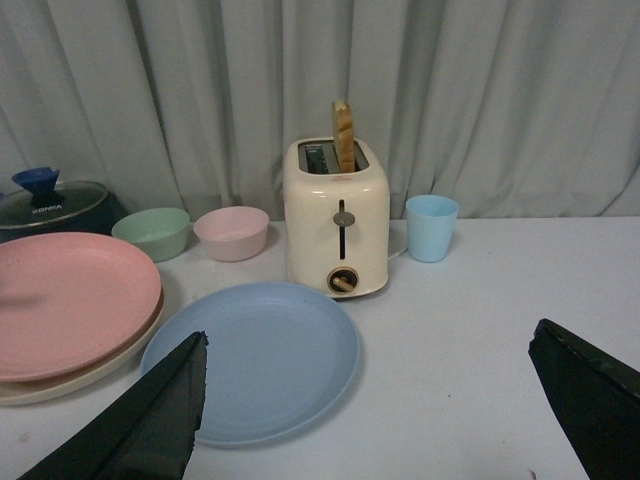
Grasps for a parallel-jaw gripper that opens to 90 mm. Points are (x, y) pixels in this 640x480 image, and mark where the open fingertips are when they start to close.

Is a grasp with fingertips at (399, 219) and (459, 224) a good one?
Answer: Yes

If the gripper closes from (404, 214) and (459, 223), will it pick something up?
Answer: Yes

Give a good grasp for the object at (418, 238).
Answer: [[399, 218], [461, 226]]

